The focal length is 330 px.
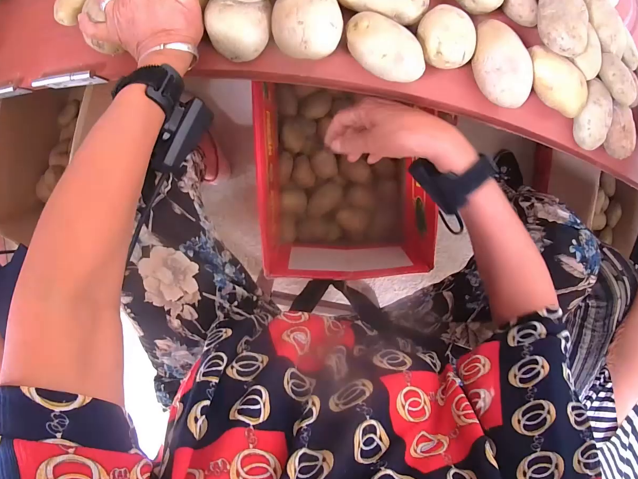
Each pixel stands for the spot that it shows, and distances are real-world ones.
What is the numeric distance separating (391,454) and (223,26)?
343 mm

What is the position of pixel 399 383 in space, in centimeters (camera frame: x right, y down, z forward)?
(6.6, 11.4, 23.6)

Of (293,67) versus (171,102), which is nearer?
(171,102)

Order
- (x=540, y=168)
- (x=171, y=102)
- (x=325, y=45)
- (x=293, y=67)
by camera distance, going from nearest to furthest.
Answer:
1. (x=171, y=102)
2. (x=325, y=45)
3. (x=293, y=67)
4. (x=540, y=168)

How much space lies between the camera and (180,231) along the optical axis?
11.60 inches

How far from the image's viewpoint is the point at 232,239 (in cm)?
72.4

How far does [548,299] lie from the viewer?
0.25 meters

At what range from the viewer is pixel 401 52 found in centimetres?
23.4

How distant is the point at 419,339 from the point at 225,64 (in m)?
0.38

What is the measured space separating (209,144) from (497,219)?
53.7 centimetres

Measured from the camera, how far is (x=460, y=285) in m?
0.39

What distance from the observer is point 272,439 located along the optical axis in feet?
0.60

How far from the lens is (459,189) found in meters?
0.27

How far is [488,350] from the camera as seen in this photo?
259mm

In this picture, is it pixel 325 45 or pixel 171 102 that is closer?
pixel 171 102

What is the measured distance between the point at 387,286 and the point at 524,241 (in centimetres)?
53.3

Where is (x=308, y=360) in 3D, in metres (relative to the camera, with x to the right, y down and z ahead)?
(-0.008, 0.111, 0.286)

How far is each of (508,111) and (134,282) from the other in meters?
0.41

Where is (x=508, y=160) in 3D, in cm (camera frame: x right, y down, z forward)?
(45.6, -18.5, 67.1)

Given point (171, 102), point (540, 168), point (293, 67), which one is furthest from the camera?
point (540, 168)

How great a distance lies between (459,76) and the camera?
0.876 ft

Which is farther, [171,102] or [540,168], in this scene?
[540,168]

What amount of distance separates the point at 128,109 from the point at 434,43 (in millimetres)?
247
